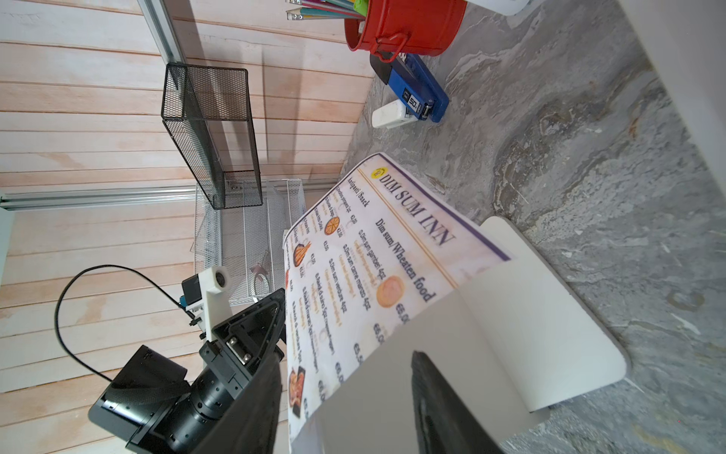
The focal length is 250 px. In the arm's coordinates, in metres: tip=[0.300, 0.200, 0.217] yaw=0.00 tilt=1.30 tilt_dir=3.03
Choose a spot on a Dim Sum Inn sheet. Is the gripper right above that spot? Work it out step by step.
Dim Sum Inn sheet: at (369, 287)
Going straight down, the gripper lands at: (691, 286)
Gap right in the image ≈ -0.027 m
Gap up in the image ≈ 0.013 m
Image right, in the arm's axes = (cos(yaw), sin(yaw)) = (cos(0.00), sin(0.00)) = (1.000, 0.000)
Image up, in the arm's axes = (-sin(yaw), cos(yaw)) = (0.000, 1.000)
Move = gap right × image right + gap up × image up = -0.027 × (1.000, 0.000) + 0.013 × (0.000, 1.000) = (-0.027, 0.013) m
Target = tip + move = (0.300, 0.200) + (-0.027, 0.013) = (0.273, 0.213) m
Length of the move = √((-0.027)² + 0.013²) = 0.030 m
Lined up (within 0.02 m)? 0.030 ≥ 0.02, so no
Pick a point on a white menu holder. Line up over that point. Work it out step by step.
White menu holder: at (515, 342)
Going straight down, the gripper lands at: (691, 286)
Gap right in the image ≈ -0.083 m
Gap up in the image ≈ -0.114 m
Image right, in the arm's axes = (cos(yaw), sin(yaw)) = (cos(0.00), sin(0.00)) = (1.000, 0.000)
Image up, in the arm's axes = (-sin(yaw), cos(yaw)) = (0.000, 1.000)
Move = gap right × image right + gap up × image up = -0.083 × (1.000, 0.000) + (-0.114) × (0.000, 1.000) = (-0.083, -0.114) m
Target = tip + move = (0.300, 0.200) + (-0.083, -0.114) = (0.217, 0.086) m
Length of the move = √((-0.083)² + (-0.114)²) = 0.141 m
Lined up before moving (within 0.02 m)? 0.141 ≥ 0.02, so no
